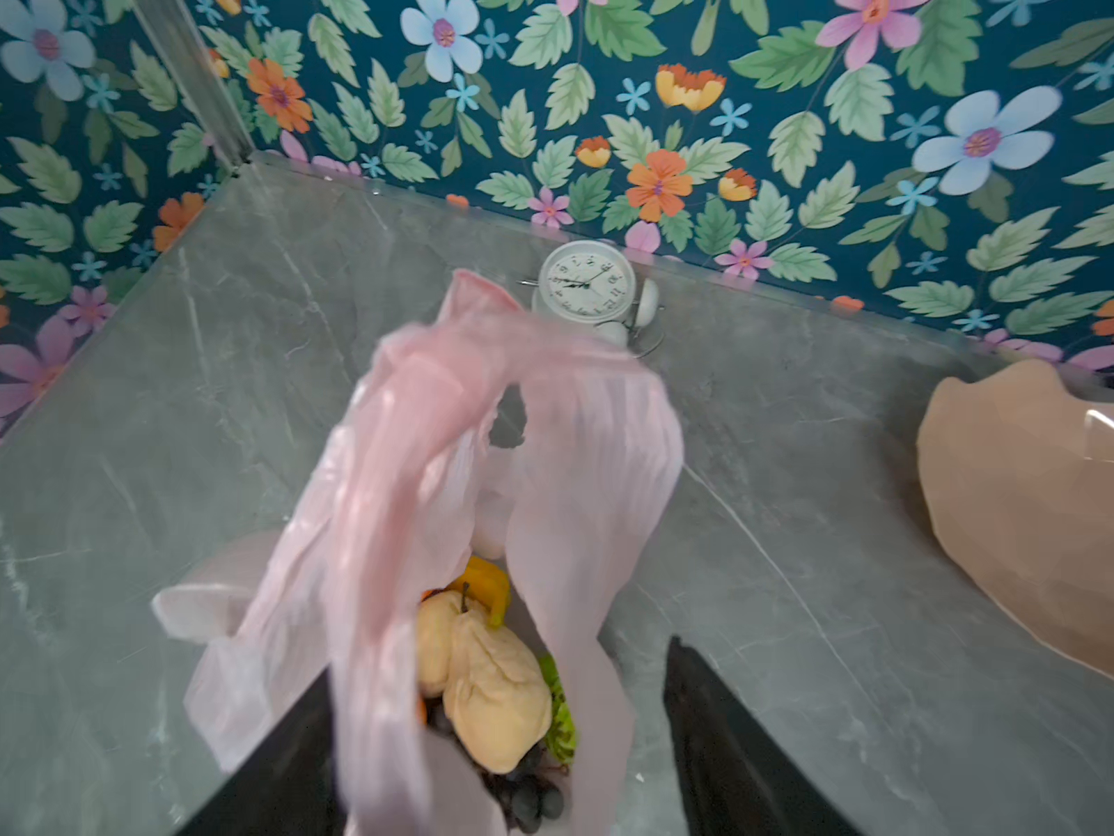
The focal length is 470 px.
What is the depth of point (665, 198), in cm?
53.7
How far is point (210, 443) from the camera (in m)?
0.47
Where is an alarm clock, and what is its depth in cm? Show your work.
Location: (586, 280)
Edges: (541, 267), (656, 310)
Span in pixels = √((656 - 541)² + (310 - 267)²) = 123 px
Real span ≈ 12.8 cm
Distance = focal length × real span / span in pixels = 470 × 12.8 / 123 = 48.9 cm
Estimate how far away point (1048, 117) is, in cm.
36.8
